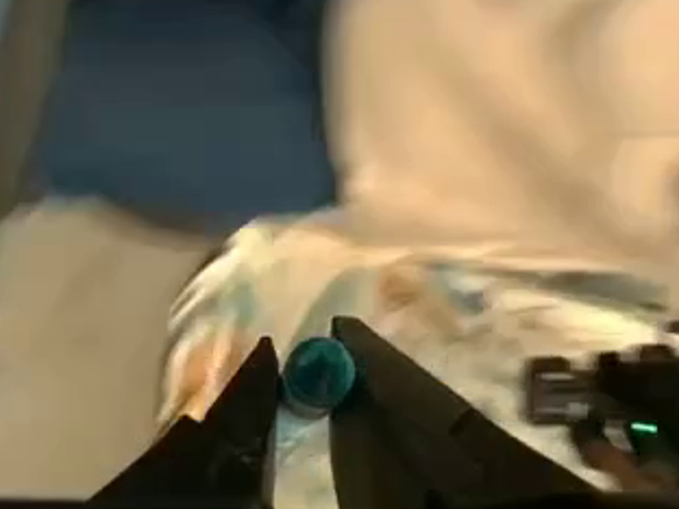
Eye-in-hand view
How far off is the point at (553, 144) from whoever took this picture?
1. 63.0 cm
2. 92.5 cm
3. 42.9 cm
1. 63.0 cm
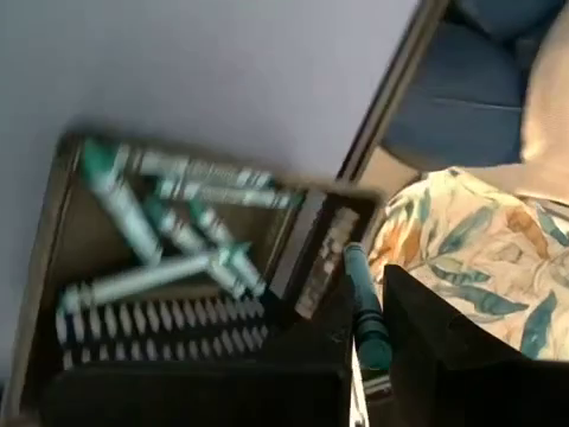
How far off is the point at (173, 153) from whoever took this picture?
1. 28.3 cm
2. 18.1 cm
2. 18.1 cm
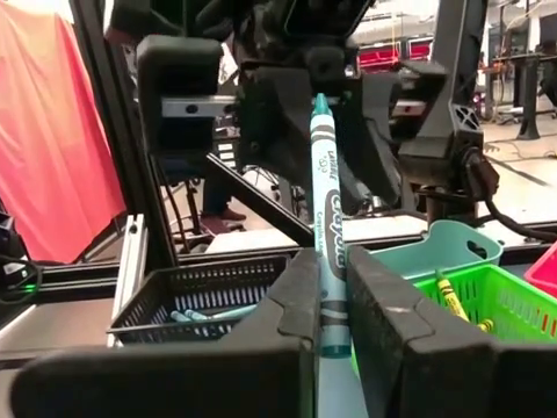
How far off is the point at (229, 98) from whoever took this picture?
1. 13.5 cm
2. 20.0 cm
2. 20.0 cm
